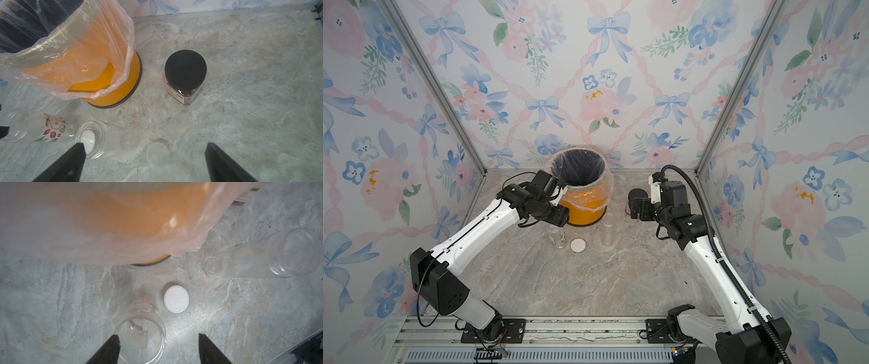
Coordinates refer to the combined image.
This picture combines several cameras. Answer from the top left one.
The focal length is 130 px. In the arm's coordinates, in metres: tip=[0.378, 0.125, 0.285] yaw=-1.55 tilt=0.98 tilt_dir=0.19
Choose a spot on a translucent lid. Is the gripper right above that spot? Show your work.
Translucent lid: at (157, 153)
Where the gripper would land: (172, 150)
Offset right in the image: about -0.037 m
Offset up in the image: about -0.006 m
Image right, in the arm's axes = (cos(yaw), sin(yaw)) = (cos(-1.55), sin(-1.55)) = (0.021, -1.000)
Image up, in the arm's axes = (-sin(yaw), cos(yaw)) = (1.000, 0.021)
Move = offset right * image right + offset up * image up = -0.037 * (0.021, -1.000) + (-0.006) * (1.000, 0.021) = (-0.007, 0.037) m
New position = tip + move = (0.378, 0.125) + (-0.007, 0.037) = (0.371, 0.162) m
Distance to move = sqrt((-0.007)^2 + 0.037^2) = 0.038 m
Lined up (within 0.02 m)? 0.038 >= 0.02, so no
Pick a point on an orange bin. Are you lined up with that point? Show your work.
Orange bin: at (100, 56)
Where the gripper would land: (172, 150)
Offset right in the image: about -0.107 m
Offset up in the image: about 0.143 m
Image right, in the arm's axes = (cos(yaw), sin(yaw)) = (cos(-1.55), sin(-1.55)) = (0.021, -1.000)
Image up, in the arm's axes = (-sin(yaw), cos(yaw)) = (1.000, 0.021)
Move = offset right * image right + offset up * image up = -0.107 * (0.021, -1.000) + 0.143 * (1.000, 0.021) = (0.141, 0.110) m
New position = tip + move = (0.378, 0.125) + (0.141, 0.110) = (0.519, 0.235) m
Distance to move = sqrt(0.141^2 + 0.110^2) = 0.179 m
Lined up (within 0.02 m)? 0.179 >= 0.02, so no
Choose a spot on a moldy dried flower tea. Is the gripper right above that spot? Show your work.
Moldy dried flower tea: at (187, 91)
Where the gripper would land: (172, 150)
Offset right in the image: about 0.047 m
Offset up in the image: about 0.103 m
Image right, in the arm's axes = (cos(yaw), sin(yaw)) = (cos(-1.55), sin(-1.55)) = (0.021, -1.000)
Image up, in the arm's axes = (-sin(yaw), cos(yaw)) = (1.000, 0.021)
Move = offset right * image right + offset up * image up = 0.047 * (0.021, -1.000) + 0.103 * (1.000, 0.021) = (0.104, -0.045) m
New position = tip + move = (0.378, 0.125) + (0.104, -0.045) = (0.482, 0.080) m
Distance to move = sqrt(0.104^2 + (-0.045)^2) = 0.113 m
Lined up (within 0.02 m)? 0.113 >= 0.02, so no
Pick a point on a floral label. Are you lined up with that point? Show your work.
Floral label: at (52, 130)
Where the gripper would land: (172, 150)
Offset right in the image: about -0.298 m
Offset up in the image: about 0.040 m
Image right, in the arm's axes = (cos(yaw), sin(yaw)) = (cos(-1.55), sin(-1.55)) = (0.021, -1.000)
Image up, in the arm's axes = (-sin(yaw), cos(yaw)) = (1.000, 0.021)
Move = offset right * image right + offset up * image up = -0.298 * (0.021, -1.000) + 0.040 * (1.000, 0.021) = (0.034, 0.299) m
New position = tip + move = (0.378, 0.125) + (0.034, 0.299) = (0.412, 0.424) m
Distance to move = sqrt(0.034^2 + 0.299^2) = 0.301 m
Lined up (within 0.02 m)? 0.301 >= 0.02, so no
